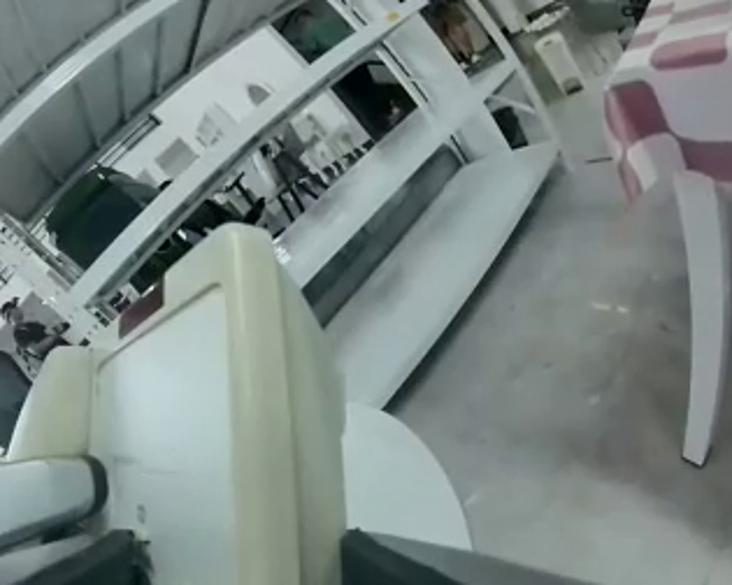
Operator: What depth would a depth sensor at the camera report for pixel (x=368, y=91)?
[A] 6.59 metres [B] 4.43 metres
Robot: [B] 4.43 metres
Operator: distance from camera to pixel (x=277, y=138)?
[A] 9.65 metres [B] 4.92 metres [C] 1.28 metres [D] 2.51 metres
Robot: [D] 2.51 metres
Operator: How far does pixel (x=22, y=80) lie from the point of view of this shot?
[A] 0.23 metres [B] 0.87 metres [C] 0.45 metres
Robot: [B] 0.87 metres
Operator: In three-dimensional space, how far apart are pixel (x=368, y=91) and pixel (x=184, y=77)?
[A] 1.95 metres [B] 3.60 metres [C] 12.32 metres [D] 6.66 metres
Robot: [B] 3.60 metres
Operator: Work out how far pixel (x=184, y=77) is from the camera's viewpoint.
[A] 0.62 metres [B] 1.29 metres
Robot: [B] 1.29 metres
